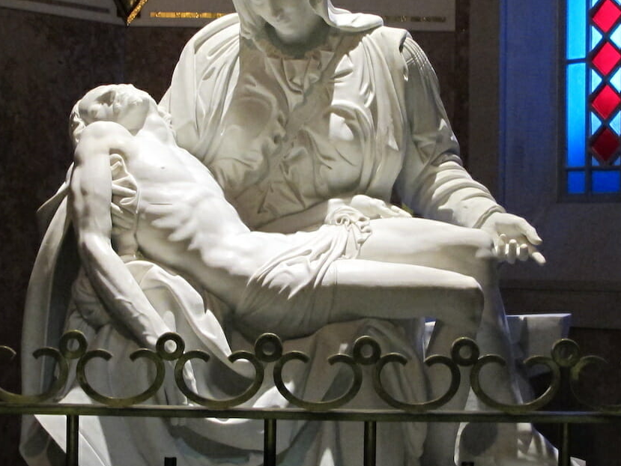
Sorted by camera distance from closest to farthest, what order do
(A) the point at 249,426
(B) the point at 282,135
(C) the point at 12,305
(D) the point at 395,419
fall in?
(D) the point at 395,419 → (A) the point at 249,426 → (B) the point at 282,135 → (C) the point at 12,305

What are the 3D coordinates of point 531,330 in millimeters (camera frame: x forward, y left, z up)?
(3700, -623, -275)

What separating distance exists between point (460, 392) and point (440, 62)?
3.67m

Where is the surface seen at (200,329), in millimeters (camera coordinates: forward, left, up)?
(3301, 277, -242)

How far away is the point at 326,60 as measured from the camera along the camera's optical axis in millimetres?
3925

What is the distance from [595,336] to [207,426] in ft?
11.0

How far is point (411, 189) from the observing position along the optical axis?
159 inches

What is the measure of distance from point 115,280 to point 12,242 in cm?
327

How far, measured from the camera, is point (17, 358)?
649 cm

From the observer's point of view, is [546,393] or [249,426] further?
[249,426]

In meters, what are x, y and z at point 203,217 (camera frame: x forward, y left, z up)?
(3.46, 0.28, 0.04)

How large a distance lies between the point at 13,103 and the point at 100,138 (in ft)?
9.85

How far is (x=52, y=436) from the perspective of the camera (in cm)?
318

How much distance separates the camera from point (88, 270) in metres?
3.30

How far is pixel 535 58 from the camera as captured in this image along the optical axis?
6.71 meters

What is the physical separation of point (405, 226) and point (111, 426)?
0.95 metres

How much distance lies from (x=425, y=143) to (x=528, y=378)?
0.82m

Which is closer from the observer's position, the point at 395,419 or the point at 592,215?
the point at 395,419

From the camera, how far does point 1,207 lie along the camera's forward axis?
6.32 metres

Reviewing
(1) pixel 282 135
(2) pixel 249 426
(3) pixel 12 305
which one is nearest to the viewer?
(2) pixel 249 426

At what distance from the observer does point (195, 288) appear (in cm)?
341

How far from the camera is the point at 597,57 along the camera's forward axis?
6618 millimetres

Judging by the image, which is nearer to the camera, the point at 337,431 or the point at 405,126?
the point at 337,431
